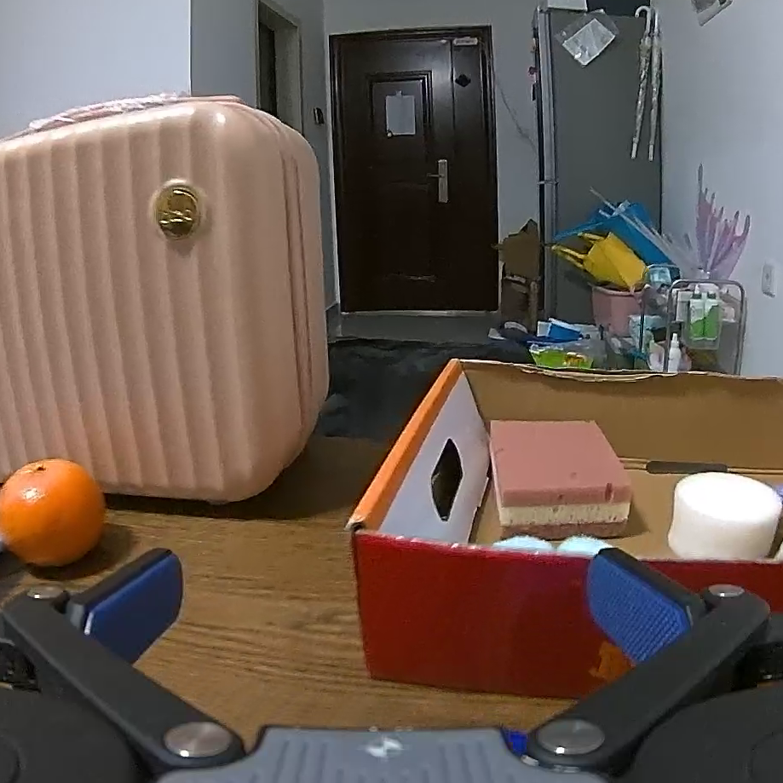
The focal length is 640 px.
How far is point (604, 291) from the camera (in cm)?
247.7
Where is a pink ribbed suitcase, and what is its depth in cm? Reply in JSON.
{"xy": [108, 291], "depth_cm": 32.6}
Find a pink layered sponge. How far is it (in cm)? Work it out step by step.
Location: (562, 480)
Edges: (493, 478), (630, 478)
Size in pixels = 630 − 493 = 137 px
True size ≈ 7.4 cm
Distance from the camera = focal length × true size / size in pixels = 640 × 7.4 / 137 = 34.6 cm
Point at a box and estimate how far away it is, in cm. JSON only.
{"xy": [449, 611], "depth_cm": 21.3}
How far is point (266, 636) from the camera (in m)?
0.264
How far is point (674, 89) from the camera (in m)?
2.253
